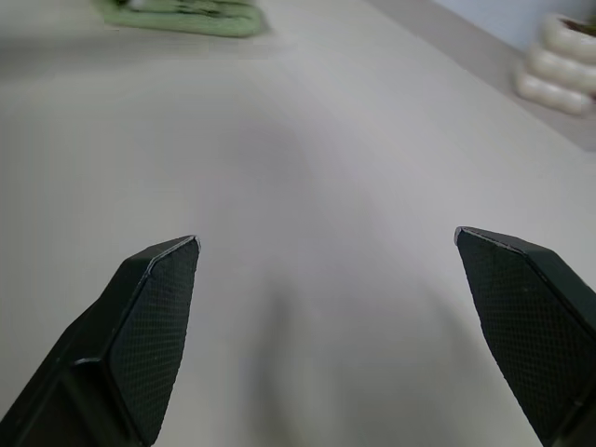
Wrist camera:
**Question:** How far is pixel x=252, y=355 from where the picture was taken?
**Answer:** ~5.4 in

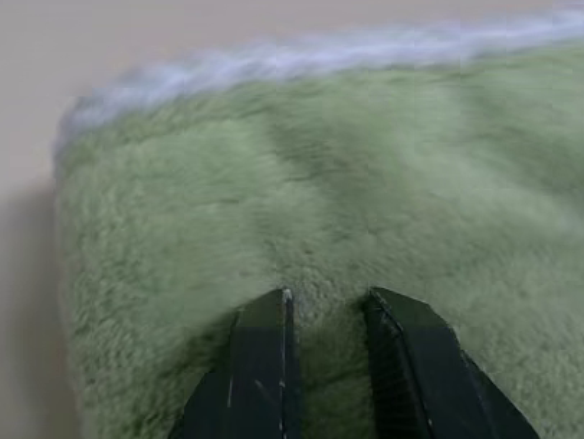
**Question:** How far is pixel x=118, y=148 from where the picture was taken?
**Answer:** ~4.3 in

